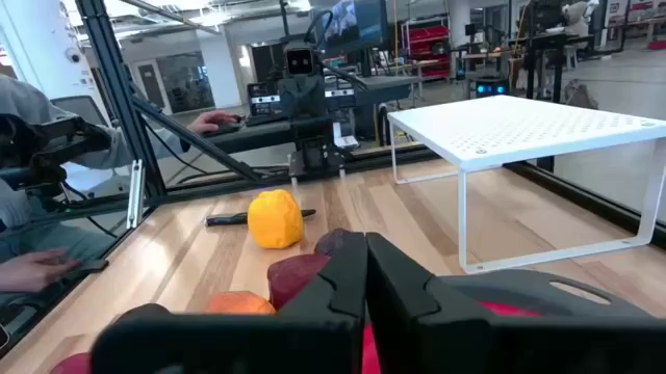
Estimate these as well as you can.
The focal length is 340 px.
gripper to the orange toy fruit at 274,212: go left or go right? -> left
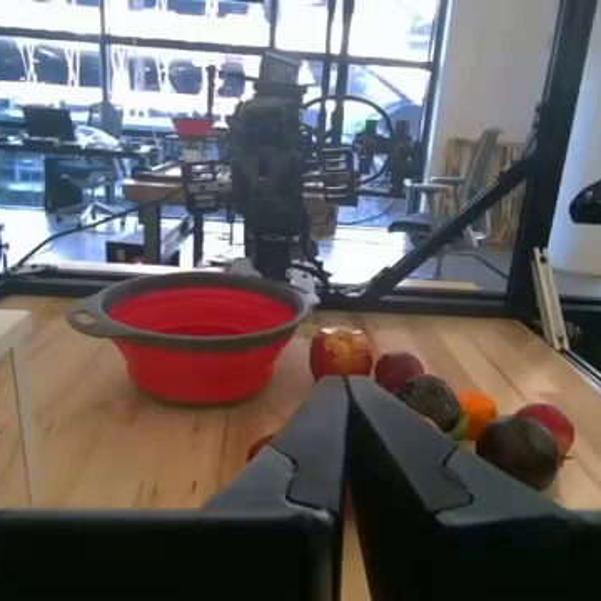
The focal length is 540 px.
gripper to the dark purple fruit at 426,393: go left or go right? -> right
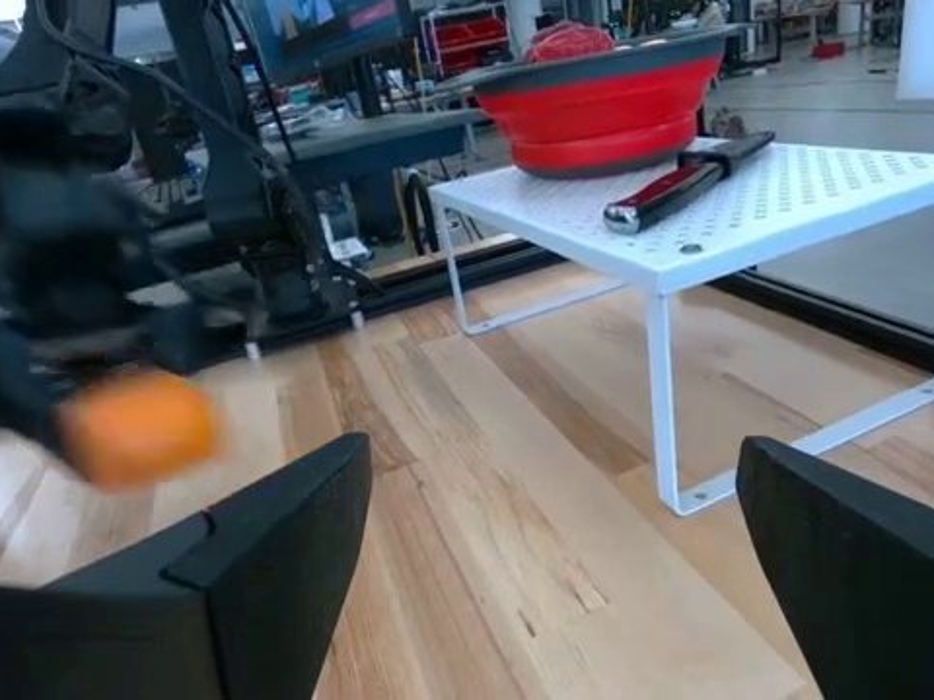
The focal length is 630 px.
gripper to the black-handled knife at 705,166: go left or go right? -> right
